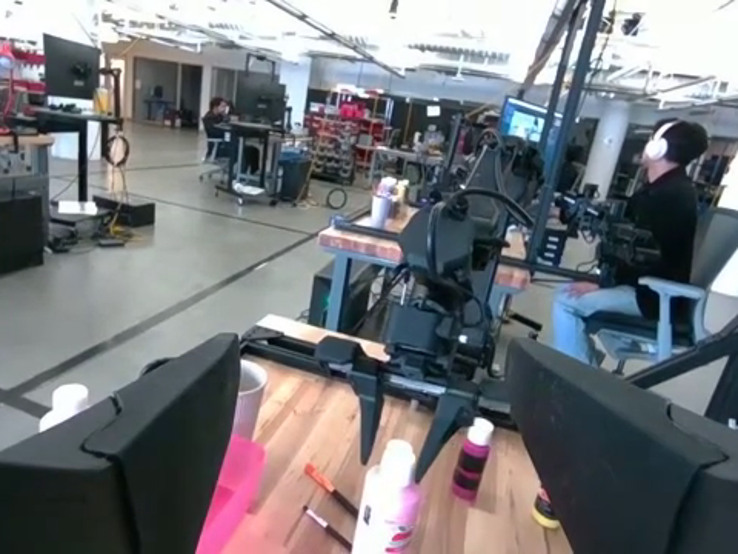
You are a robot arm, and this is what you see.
1. Would a left-to-right scan of this photo reach the pink bottle at <392, 497> before the white cap at <71, 397>?
no
2. To push the white cap at <71, 397> aside, should the gripper travel along the right or left part of the frame?
left
3. If you crop this photo from the bottom edge upward, is the white cap at <71, 397> the last of the two to be cut away, compared with the pink bottle at <392, 497>?
yes
